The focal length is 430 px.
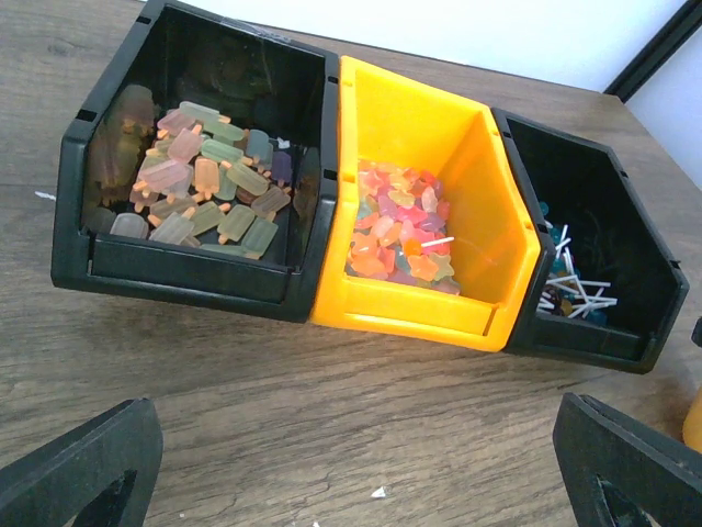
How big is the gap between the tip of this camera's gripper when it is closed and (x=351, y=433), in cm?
14.4

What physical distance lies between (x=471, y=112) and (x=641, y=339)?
0.20 meters

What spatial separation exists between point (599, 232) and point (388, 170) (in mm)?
176

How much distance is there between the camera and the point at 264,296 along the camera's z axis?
0.724ft

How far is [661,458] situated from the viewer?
64mm

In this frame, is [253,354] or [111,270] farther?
[253,354]

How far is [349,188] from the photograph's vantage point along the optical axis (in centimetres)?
21.6

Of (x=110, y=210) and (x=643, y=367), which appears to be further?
(x=643, y=367)

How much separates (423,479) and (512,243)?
14.2cm

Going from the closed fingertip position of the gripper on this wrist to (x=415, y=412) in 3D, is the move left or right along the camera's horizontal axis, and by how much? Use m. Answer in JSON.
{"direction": "right", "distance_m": 0.034}

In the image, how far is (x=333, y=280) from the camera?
220mm

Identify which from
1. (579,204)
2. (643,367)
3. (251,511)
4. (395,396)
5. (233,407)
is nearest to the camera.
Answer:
(251,511)

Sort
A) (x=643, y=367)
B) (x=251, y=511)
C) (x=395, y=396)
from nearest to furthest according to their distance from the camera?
(x=251, y=511) → (x=395, y=396) → (x=643, y=367)

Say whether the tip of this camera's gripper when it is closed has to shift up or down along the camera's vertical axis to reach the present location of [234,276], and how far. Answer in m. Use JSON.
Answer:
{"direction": "up", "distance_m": 0.030}

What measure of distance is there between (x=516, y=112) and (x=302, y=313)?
426mm

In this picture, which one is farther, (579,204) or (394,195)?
(579,204)

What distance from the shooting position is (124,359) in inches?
8.30

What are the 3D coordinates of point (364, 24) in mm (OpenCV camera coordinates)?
(11, -286, 503)

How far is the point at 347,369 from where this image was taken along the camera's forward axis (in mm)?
249

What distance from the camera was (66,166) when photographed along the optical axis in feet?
0.60

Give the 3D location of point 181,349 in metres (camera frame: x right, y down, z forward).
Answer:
(-0.091, 0.043, 0.223)

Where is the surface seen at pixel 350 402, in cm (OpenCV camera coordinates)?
(-0.3, 7.5, 23.9)

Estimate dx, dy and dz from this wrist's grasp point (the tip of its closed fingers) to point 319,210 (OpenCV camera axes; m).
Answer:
(-0.018, -0.062, 0.114)

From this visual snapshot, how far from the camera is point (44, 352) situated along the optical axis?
200mm

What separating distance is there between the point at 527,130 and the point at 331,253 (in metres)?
0.21

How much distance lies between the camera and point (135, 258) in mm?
202
